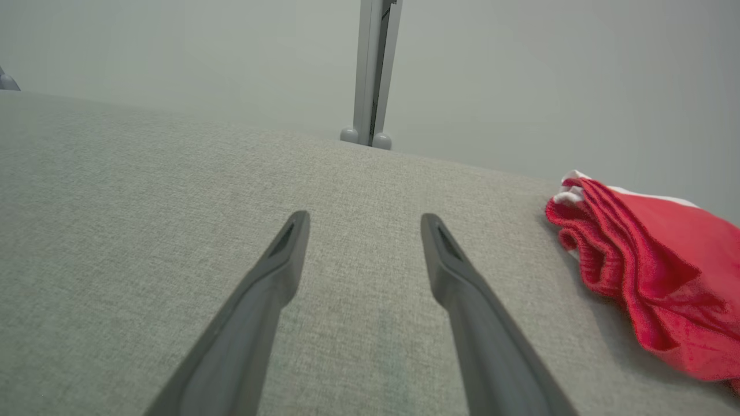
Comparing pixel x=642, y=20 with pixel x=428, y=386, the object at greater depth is pixel x=642, y=20.
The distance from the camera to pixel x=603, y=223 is 17 centimeters.
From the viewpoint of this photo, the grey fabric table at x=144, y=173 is 22 centimeters away.
